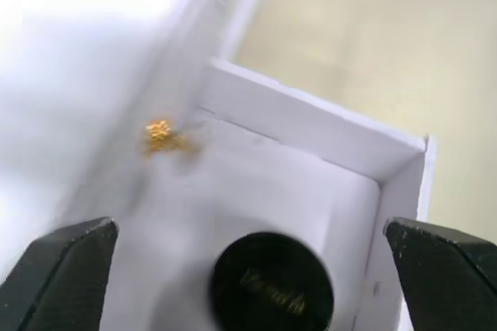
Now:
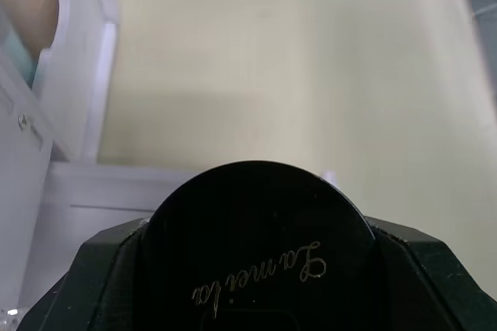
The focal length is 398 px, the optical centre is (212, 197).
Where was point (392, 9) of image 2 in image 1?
[495, 44]
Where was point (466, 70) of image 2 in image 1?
out of view
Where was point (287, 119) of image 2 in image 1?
[383, 102]
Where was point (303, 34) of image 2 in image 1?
[413, 41]
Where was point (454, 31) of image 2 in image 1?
out of view
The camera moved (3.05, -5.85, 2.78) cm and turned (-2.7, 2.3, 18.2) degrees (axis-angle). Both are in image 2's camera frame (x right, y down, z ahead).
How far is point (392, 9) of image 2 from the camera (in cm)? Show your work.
Same point in image 1: (495, 44)
Lens distortion: too large to triangulate
Depth ≈ 25.8 cm
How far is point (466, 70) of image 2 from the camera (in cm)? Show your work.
Same point in image 1: out of view, so can't triangulate
Depth ≈ 23.8 cm
